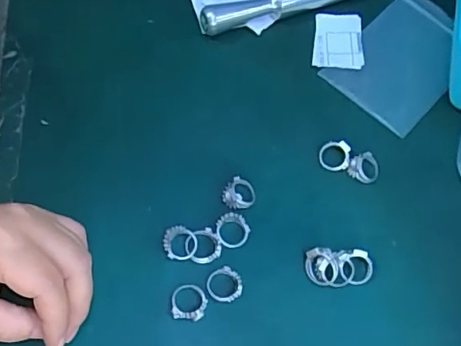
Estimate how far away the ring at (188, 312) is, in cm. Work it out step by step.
Edge pixels: (170, 302), (208, 302)
True span ~ 2.4 cm
Span in the image = 208 - 170 = 38 px
Focal length ~ 500 px
Distance = focal length * true span / span in the image = 500 * 2.4 / 38 = 31.6 cm
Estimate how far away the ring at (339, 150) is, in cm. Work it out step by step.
Edge pixels: (318, 156), (350, 156)
True span ~ 2.3 cm
Span in the image = 350 - 318 = 32 px
Distance = focal length * true span / span in the image = 500 * 2.3 / 32 = 35.9 cm
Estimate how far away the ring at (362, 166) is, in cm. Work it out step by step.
Edge pixels: (366, 151), (366, 184)
True span ~ 2.3 cm
Span in the image = 184 - 151 = 33 px
Distance = focal length * true span / span in the image = 500 * 2.3 / 33 = 34.8 cm
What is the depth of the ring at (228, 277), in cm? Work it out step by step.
Edge pixels: (205, 284), (243, 284)
True span ~ 2.4 cm
Span in the image = 243 - 205 = 38 px
Distance = focal length * true span / span in the image = 500 * 2.4 / 38 = 31.6 cm
